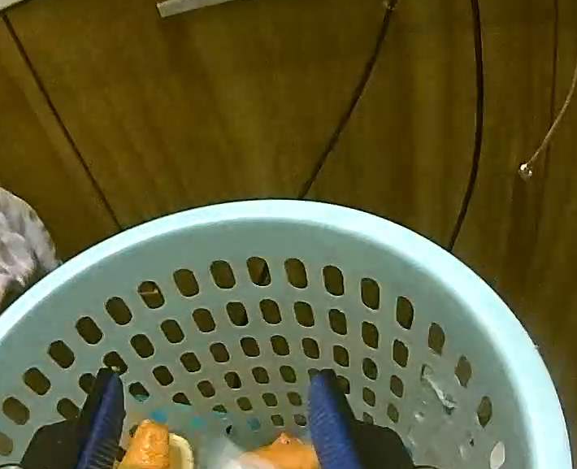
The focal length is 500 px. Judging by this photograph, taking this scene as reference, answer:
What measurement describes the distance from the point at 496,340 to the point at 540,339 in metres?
0.43

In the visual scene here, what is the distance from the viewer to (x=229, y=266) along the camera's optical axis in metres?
0.27

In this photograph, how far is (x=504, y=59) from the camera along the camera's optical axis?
12.53 inches

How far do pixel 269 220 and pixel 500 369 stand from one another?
0.13 metres

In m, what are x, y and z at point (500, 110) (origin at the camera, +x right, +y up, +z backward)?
(0.162, 0.094, -0.348)

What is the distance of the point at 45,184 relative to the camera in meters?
0.44

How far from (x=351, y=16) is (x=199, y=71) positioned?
118 millimetres

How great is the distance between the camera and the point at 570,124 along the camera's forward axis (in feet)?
1.14

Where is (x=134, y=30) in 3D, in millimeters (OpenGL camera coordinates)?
(-106, 148, -326)

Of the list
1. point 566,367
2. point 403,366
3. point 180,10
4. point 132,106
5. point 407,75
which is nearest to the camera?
point 403,366

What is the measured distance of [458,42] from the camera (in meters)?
0.32

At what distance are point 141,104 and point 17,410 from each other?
0.25 m

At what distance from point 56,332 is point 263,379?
144 mm

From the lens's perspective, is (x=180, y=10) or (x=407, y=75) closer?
(x=180, y=10)

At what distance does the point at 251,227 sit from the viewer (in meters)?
0.25

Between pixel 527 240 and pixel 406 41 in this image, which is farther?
pixel 527 240

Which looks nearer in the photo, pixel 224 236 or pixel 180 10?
pixel 224 236

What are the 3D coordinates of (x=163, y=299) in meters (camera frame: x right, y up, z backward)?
(-0.071, -0.037, -0.277)

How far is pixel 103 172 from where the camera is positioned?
0.42 metres

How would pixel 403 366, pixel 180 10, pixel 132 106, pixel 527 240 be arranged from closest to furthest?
pixel 403 366
pixel 180 10
pixel 132 106
pixel 527 240

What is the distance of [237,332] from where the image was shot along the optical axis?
0.967ft

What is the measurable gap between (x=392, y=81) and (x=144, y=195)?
240 mm

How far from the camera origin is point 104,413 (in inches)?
3.75
